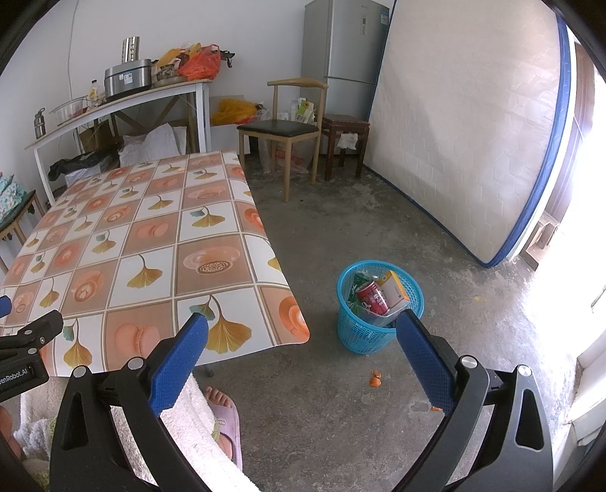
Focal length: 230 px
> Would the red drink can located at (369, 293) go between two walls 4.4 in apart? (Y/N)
Y
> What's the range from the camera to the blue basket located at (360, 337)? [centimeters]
57 cm
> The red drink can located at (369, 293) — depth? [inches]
22 in
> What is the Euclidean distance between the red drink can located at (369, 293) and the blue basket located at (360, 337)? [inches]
5 in
